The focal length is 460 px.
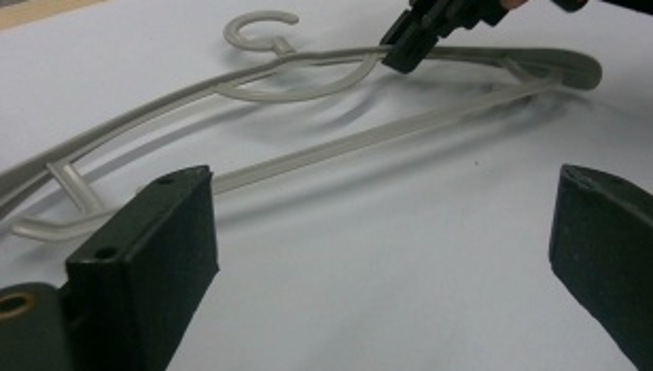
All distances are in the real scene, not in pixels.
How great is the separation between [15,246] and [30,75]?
0.542 ft

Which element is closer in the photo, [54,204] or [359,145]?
[54,204]

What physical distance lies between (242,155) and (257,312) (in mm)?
109

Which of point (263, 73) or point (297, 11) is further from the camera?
point (297, 11)

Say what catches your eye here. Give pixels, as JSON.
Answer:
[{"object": "hanger", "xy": [323, 147]}]

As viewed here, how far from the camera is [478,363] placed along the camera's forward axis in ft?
0.665

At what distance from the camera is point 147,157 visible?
282 mm

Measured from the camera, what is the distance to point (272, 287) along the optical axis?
0.735 feet

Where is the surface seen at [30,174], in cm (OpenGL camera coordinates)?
(-16.4, 0.6, -26.2)

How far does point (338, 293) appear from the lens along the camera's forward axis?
0.734ft

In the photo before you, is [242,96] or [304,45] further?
[304,45]

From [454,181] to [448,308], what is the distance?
9.1 centimetres

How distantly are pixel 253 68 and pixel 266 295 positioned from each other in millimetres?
184

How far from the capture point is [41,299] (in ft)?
0.213

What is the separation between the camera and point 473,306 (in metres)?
0.223

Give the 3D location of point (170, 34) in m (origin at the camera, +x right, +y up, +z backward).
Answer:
(-0.133, 0.129, -0.393)

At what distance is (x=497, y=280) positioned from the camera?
234 mm

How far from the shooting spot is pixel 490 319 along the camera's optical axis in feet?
0.716
